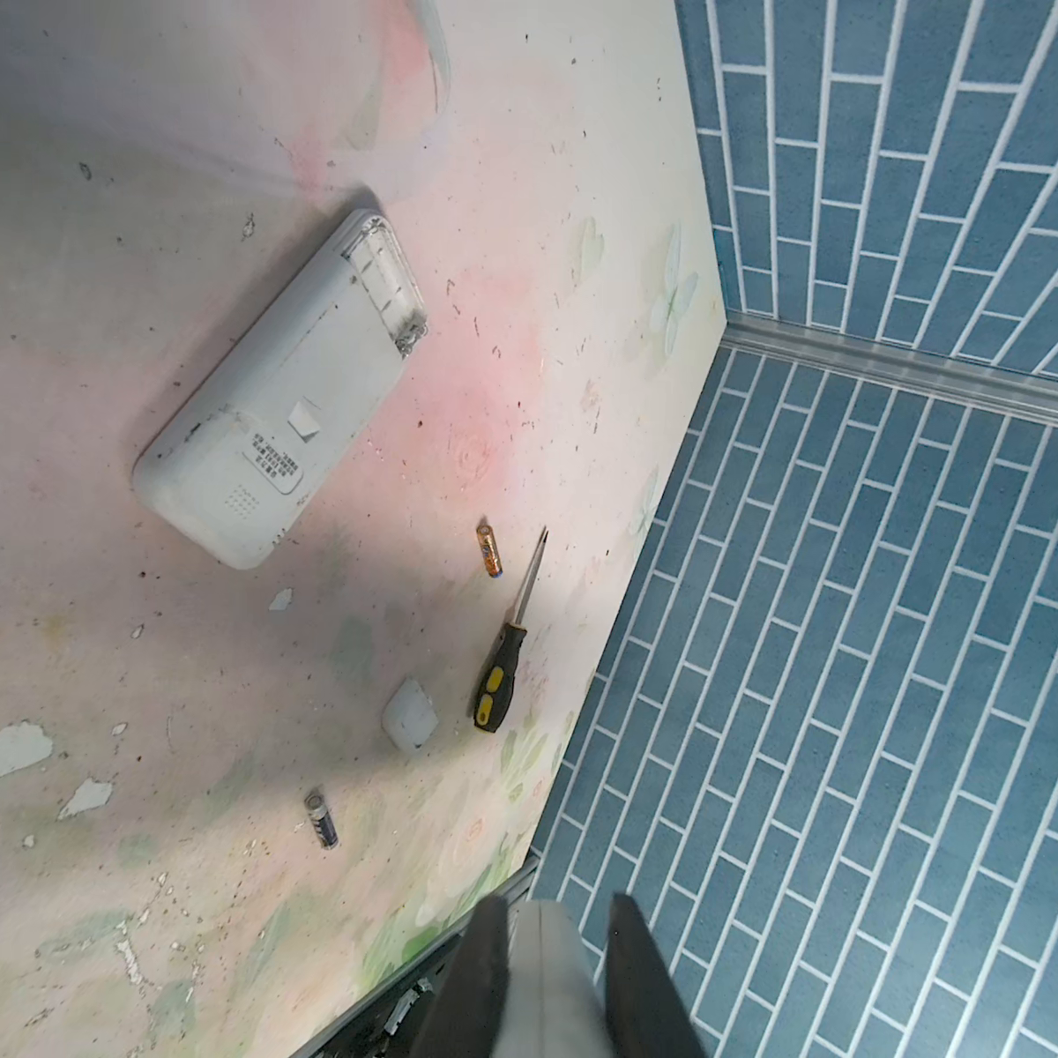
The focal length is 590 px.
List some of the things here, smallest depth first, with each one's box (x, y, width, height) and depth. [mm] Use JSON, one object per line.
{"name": "white plastic battery cover", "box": [131, 210, 296, 360], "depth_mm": 205}
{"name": "white plastic battery cover", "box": [382, 676, 56, 80], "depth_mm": 377}
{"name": "black yellow screwdriver", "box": [473, 529, 75, 204], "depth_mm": 466}

